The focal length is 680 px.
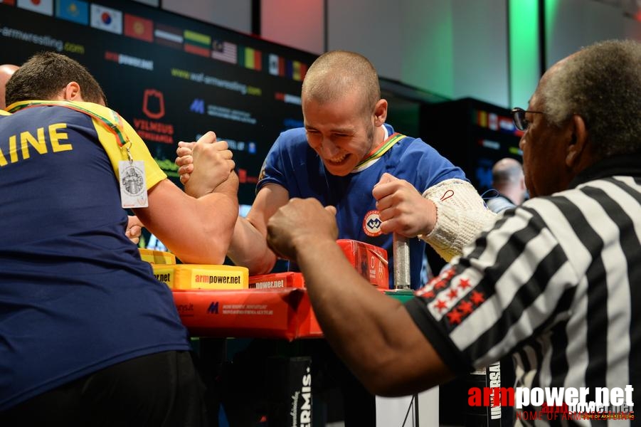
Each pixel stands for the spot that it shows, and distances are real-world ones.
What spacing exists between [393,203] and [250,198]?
2.93 m

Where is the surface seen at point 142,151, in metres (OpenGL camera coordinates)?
(-0.43, 0.15, -1.64)

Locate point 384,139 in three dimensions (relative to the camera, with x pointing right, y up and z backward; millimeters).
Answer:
(228, 265, -2432)

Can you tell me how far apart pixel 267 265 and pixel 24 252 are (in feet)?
3.55

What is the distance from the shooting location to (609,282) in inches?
41.3

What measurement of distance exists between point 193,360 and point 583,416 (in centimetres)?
83

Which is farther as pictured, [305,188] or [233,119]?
[233,119]

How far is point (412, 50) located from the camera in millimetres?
6582

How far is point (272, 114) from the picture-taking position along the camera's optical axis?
4816 millimetres

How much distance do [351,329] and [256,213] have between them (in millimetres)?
1446

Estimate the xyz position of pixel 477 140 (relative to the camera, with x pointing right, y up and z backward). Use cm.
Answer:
(149, 69, -650)

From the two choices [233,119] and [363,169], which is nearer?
[363,169]

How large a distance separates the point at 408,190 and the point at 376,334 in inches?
32.5

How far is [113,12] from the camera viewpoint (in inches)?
159

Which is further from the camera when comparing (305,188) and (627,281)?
(305,188)

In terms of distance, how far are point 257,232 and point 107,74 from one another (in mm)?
2096

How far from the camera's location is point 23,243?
4.72ft

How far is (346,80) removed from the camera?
224cm

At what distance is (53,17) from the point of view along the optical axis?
12.4ft

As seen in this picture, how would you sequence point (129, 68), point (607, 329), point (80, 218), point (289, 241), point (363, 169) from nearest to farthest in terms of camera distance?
point (607, 329)
point (289, 241)
point (80, 218)
point (363, 169)
point (129, 68)

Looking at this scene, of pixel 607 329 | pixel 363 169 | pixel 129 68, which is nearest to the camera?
pixel 607 329

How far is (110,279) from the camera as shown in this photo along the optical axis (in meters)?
1.44

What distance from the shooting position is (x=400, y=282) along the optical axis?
185 centimetres
